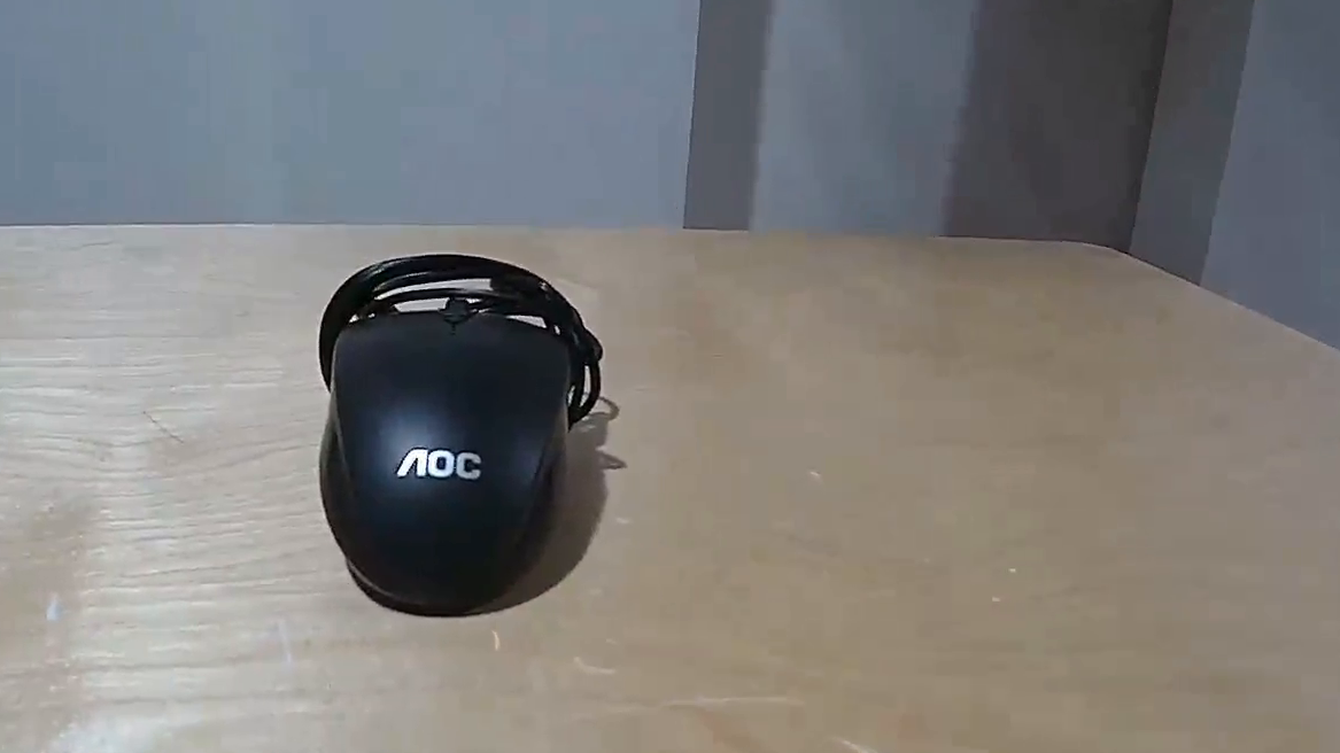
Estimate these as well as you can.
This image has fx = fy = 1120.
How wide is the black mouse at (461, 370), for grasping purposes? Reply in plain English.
Roughly 5.3cm.
